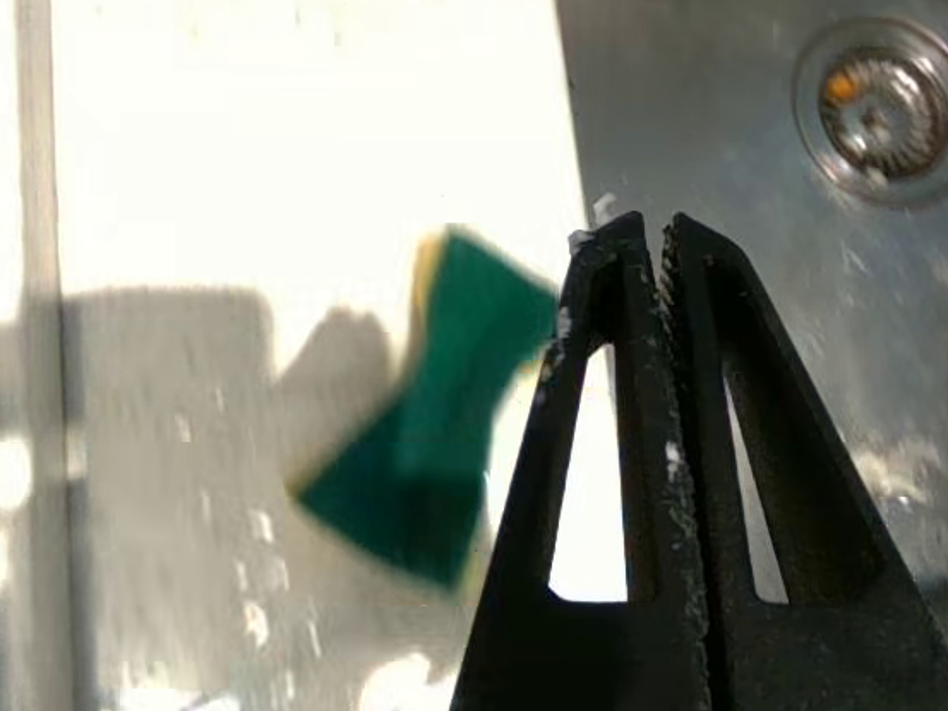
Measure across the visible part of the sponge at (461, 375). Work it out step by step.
Actual span ≈ 9.0 cm
Edge pixels: (368, 554), (519, 265)
Span in pixels = sqrt((519 - 368)^2 + (554 - 265)^2) = 326 px
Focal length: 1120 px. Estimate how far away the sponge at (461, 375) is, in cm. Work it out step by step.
Depth = focal length * actual span / span in pixels = 1120 * 9.0 / 326 = 30.9 cm
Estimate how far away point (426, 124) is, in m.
0.341
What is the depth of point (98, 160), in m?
0.310
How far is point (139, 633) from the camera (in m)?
0.274
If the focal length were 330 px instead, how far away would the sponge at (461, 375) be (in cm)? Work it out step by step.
Depth = focal length * actual span / span in pixels = 330 * 9.0 / 326 = 9.1 cm
